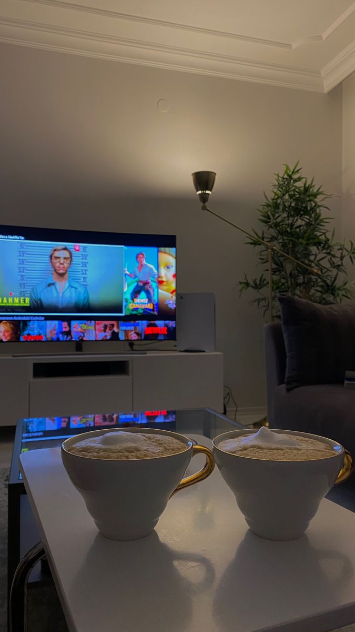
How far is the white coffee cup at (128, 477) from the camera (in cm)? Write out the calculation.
Endpoints: (62, 462), (214, 462)
Real size ≈ 15.9 cm
Apparent size = 214 - 62 = 152 px
Focal length ≈ 490 px
Depth = focal length × real size / apparent size = 490 × 15.9 / 152 = 51.3 cm
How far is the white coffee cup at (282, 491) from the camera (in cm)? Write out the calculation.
Endpoints: (215, 462), (352, 462)
Real size ≈ 14.3 cm
Apparent size = 352 - 215 = 137 px
Depth = focal length × real size / apparent size = 490 × 14.3 / 137 = 51.1 cm
